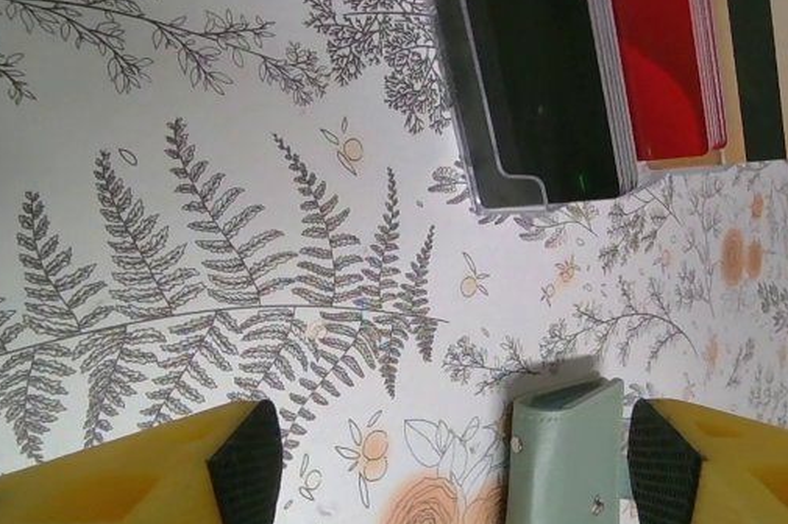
Going to the red card located at (657, 25) and then back again, does the gripper move leftward first, in the camera's view?
A: no
B: yes
A
If this photo were printed on thin paper, held up to a light and viewed from the back, on which side would the red card located at (657, 25) be: left or right?
A: right
B: left
B
Which side of the image has the dark card located at (540, 72) in it, left or right?
A: left
B: right
B
If the dark card located at (540, 72) were pushed directly away from the centre of the photo, which way would it move in the image, left or right?
A: right
B: left
A
